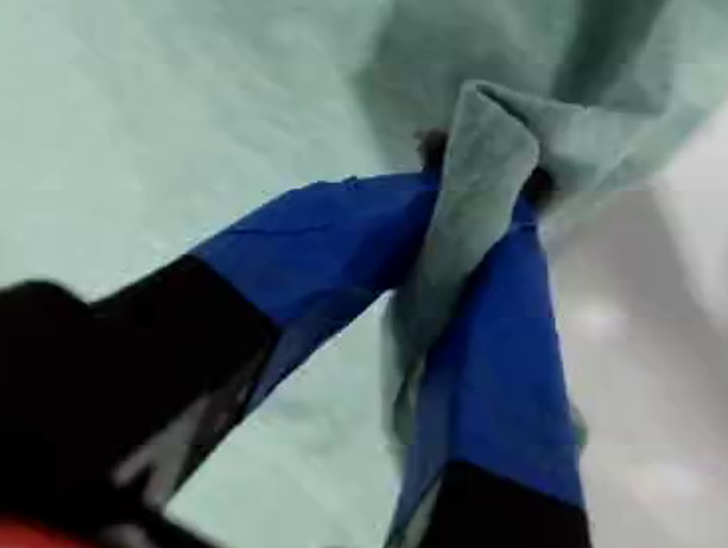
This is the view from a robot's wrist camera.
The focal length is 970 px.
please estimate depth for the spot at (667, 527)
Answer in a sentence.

That's 10.0 inches.

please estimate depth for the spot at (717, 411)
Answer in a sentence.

That's 9.2 inches.

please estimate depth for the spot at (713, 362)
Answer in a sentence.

That's 9.0 inches.

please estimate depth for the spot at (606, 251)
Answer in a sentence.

That's 9.0 inches.

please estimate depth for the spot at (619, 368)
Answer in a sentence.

That's 9.5 inches.

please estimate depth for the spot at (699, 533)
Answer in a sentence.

That's 9.8 inches.

